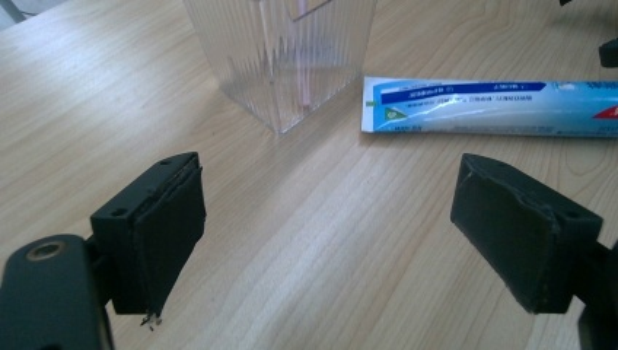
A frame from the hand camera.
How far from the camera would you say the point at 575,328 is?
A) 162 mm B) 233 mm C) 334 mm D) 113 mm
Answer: A
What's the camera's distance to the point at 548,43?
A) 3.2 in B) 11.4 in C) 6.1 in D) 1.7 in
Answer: B
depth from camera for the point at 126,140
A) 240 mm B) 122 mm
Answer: A
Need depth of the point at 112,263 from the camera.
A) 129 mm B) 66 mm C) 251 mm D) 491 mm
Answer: B
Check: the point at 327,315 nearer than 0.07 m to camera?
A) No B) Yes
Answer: A
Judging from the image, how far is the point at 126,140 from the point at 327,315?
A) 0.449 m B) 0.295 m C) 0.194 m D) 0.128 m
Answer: C
